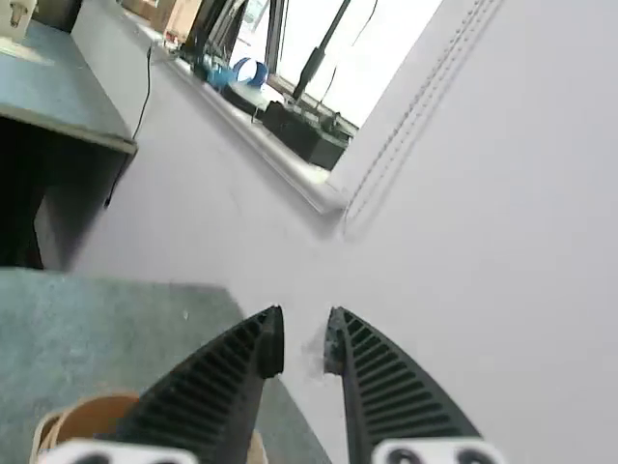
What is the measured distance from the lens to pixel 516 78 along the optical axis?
0.46 metres

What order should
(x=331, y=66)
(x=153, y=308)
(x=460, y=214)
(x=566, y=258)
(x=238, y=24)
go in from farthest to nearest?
(x=238, y=24) > (x=331, y=66) > (x=153, y=308) > (x=460, y=214) > (x=566, y=258)

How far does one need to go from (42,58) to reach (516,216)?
4.281 ft

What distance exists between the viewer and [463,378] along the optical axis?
44.9cm

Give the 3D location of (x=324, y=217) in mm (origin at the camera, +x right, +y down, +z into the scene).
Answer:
(10, -22, 598)

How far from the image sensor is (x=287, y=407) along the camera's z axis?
564 mm

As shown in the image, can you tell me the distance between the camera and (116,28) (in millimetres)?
1240

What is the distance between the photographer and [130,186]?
102.1cm

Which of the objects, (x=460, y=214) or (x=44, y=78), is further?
(x=44, y=78)

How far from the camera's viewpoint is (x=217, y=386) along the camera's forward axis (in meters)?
0.09

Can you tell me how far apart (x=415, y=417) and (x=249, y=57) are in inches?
39.94

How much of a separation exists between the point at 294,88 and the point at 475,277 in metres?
0.70

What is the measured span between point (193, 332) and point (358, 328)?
1.680ft

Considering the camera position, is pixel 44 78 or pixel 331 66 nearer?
pixel 331 66

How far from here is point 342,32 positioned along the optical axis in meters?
0.88

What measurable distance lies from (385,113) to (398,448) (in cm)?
54.3

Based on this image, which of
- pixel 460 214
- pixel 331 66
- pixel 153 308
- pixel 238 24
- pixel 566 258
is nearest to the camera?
pixel 566 258

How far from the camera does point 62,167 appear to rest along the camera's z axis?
1336mm

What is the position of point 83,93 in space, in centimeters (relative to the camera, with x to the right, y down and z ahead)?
(-60.7, -36.2, 113.4)

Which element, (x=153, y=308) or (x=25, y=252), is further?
(x=25, y=252)

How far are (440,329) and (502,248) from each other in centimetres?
10.7

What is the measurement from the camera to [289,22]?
3.409ft

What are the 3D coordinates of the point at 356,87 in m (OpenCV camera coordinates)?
(0.076, -0.280, 0.841)
